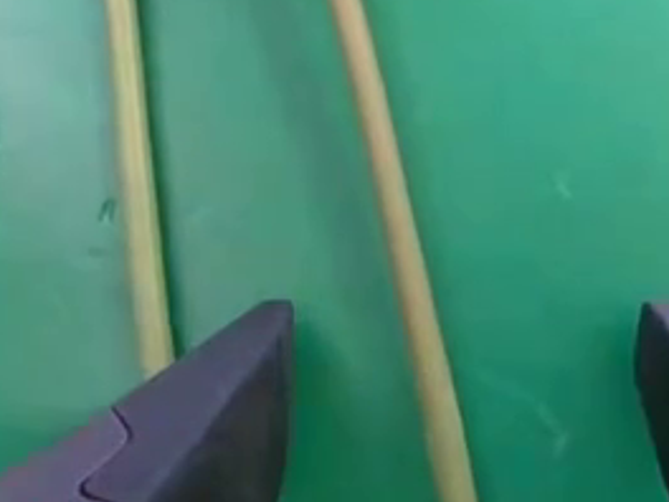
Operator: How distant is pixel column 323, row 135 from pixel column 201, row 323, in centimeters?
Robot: 3.3 cm
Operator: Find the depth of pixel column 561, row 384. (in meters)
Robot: 0.115 m
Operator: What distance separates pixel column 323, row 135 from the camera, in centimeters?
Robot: 12.4 cm
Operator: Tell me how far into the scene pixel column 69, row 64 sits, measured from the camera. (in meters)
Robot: 0.129 m
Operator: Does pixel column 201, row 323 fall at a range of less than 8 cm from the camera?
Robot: no
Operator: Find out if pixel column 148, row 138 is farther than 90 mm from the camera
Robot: yes
